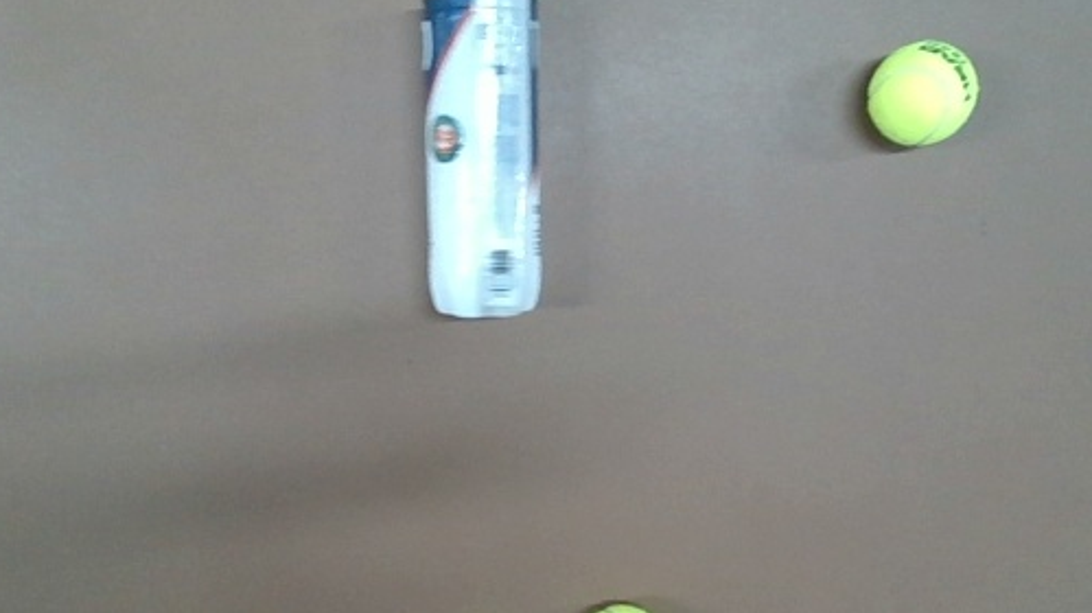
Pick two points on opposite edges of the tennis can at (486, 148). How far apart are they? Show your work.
Physical size ≈ 7.3 cm
Opposite edges: (426, 149), (538, 148)
Apparent size = √((538 - 426)² + (149 - 148)²) = 112 px
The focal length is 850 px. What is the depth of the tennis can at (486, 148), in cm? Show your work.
Distance = focal length × physical size / apparent size = 850 × 7.3 / 112 = 55.4 cm
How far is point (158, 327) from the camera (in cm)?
63.5
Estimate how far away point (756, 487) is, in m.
0.661
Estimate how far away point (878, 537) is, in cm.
67.0
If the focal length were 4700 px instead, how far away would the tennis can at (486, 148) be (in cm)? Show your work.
Distance = focal length × physical size / apparent size = 4700 × 7.3 / 112 = 306.3 cm
